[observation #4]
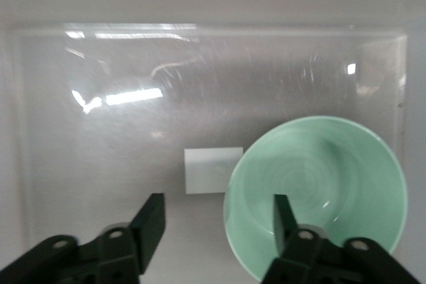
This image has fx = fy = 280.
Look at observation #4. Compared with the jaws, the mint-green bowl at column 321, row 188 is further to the right in the image.
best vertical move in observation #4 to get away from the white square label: down
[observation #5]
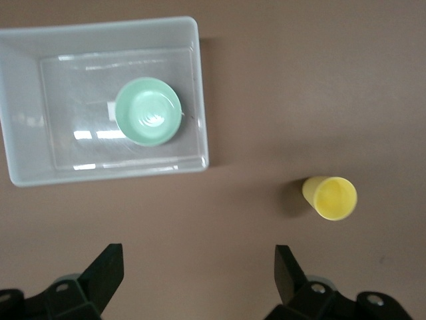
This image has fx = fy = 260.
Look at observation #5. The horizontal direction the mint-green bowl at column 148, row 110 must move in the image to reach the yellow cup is right.
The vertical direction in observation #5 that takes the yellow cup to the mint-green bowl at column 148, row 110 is up.
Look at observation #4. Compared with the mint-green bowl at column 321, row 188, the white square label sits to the left in the photo.
